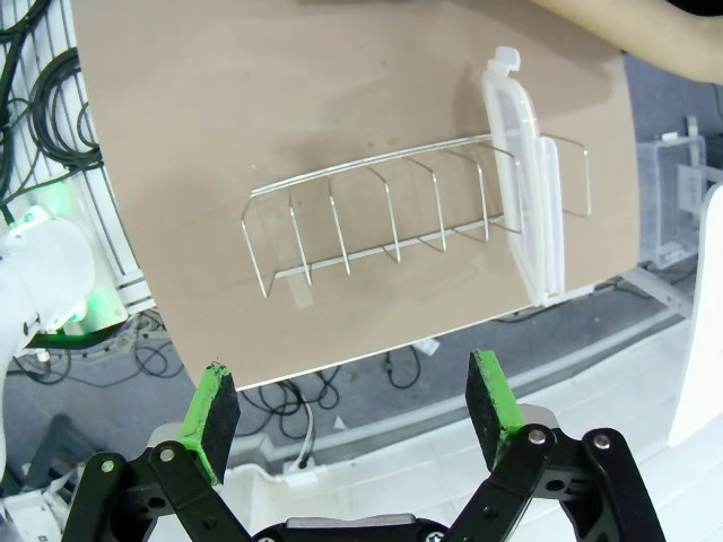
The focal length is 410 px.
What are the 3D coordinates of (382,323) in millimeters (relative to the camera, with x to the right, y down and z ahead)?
(23, 48, 448)

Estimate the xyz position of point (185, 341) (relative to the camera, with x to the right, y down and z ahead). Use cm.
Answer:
(-19.4, 6.8, 42.5)

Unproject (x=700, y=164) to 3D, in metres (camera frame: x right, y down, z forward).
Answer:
(1.505, -0.513, 1.318)

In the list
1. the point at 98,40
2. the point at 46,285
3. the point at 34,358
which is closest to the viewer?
the point at 98,40

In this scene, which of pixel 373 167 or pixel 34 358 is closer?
pixel 373 167

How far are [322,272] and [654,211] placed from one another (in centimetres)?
158.6

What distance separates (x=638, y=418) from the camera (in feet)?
4.197

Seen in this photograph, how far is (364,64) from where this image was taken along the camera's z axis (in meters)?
0.353

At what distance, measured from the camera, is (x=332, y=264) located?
418 mm

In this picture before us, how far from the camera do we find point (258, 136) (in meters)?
0.363

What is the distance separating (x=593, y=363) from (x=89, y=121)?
194.7 cm

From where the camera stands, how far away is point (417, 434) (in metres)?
1.591

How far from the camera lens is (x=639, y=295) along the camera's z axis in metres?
1.630

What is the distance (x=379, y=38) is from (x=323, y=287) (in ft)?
0.840

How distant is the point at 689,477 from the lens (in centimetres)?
94.2

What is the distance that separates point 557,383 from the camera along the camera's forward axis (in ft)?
5.302

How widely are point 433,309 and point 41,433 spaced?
1.973 m

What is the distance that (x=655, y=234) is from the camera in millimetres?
1395

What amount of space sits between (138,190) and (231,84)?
13.9cm

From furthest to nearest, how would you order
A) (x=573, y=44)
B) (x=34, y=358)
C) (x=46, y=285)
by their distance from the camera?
(x=34, y=358)
(x=46, y=285)
(x=573, y=44)

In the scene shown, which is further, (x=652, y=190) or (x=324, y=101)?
(x=652, y=190)

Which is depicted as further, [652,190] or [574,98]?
[652,190]

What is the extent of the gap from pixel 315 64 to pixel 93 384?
1.583 metres
